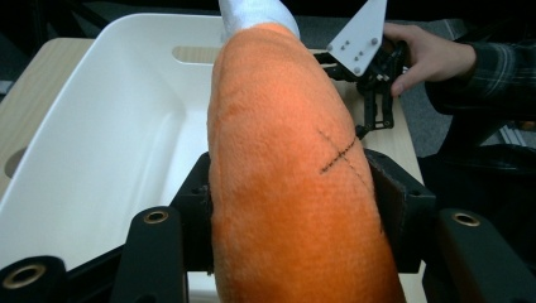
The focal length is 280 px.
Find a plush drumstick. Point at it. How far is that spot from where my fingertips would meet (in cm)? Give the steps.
Where the fingertips would meet: at (291, 169), depth ~ 11.4 cm
Plush drumstick: at (302, 250), depth ~ 6.2 cm
Ahead = object depth - fingertip depth = 6.2 - 11.4 = -5.2 cm
Right of the fingertips ~ -0.2 cm
Down from the fingertips ~ 1.5 cm
Total distance = sqrt(ahead**2 + right**2 + down**2) = sqrt((-5.2)**2 + (-0.2)**2 + 1.5**2) = 5.4 cm
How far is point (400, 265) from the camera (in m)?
0.07
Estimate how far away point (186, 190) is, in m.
0.08
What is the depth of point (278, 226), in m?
0.07
